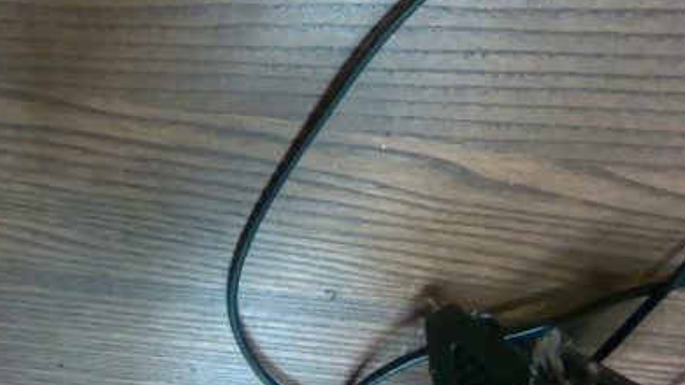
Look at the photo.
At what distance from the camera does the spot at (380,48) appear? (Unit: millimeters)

206

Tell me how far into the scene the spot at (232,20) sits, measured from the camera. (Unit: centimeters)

19.2

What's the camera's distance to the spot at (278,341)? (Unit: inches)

9.7

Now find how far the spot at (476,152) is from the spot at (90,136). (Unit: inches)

5.7

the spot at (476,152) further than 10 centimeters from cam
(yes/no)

yes

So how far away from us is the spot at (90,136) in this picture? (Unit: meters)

0.197

